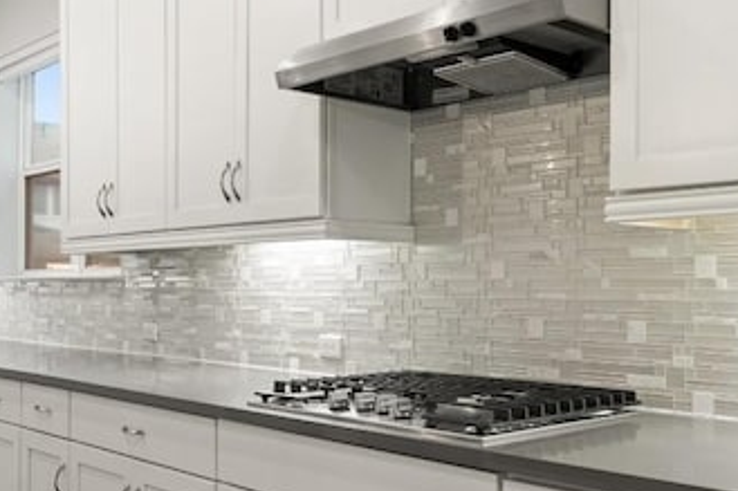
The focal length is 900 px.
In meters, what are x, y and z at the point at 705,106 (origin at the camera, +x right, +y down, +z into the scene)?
(0.62, -0.26, 1.62)

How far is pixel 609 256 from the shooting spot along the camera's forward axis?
2108mm

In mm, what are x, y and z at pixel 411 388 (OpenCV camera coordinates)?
(105, 347, 2154)

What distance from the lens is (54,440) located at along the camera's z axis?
115 inches

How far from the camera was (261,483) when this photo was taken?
207 centimetres

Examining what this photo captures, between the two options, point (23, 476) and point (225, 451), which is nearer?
point (225, 451)

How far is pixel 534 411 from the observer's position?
1783mm

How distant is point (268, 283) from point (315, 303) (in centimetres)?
27

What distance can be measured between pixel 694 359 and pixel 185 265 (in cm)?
221

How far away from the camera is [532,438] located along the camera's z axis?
1.64 meters

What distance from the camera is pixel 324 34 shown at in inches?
96.5

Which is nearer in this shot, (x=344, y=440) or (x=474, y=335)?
(x=344, y=440)

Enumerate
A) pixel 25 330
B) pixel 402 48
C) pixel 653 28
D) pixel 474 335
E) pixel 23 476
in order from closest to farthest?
pixel 653 28 < pixel 402 48 < pixel 474 335 < pixel 23 476 < pixel 25 330

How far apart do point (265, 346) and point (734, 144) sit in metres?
1.96

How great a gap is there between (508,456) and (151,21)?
7.30ft

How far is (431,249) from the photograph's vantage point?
257cm

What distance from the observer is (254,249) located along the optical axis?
3216mm

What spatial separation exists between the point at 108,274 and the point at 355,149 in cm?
191

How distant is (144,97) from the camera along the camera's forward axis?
3.19 meters

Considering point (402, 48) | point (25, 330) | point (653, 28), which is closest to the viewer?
point (653, 28)

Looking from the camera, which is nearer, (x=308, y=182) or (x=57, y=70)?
(x=308, y=182)

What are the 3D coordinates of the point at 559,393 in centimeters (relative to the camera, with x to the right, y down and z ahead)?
(43, 33, 197)

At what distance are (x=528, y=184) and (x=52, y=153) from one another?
3402mm
